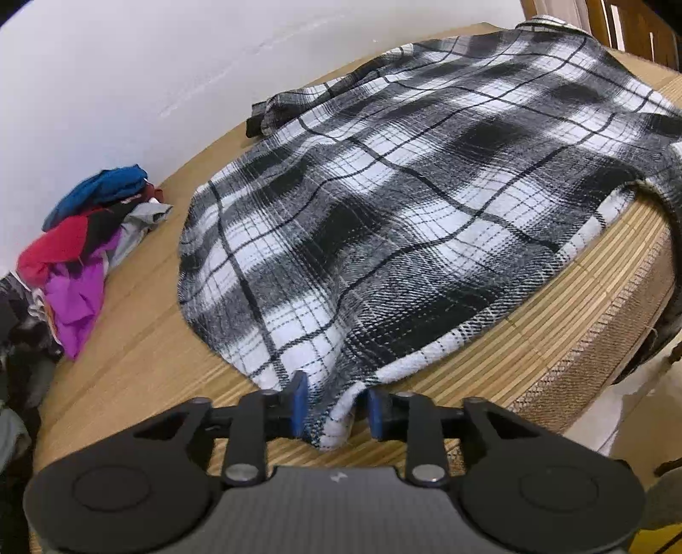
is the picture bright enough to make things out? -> yeah, it's brightly lit and the main things are easy to see.
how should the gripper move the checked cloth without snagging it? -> pinch an edge and pull slowly
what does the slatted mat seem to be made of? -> it looks like thin strips of bamboo or wood.
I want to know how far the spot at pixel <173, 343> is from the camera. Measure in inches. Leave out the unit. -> 10.5
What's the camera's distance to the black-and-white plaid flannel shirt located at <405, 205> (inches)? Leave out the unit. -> 8.9
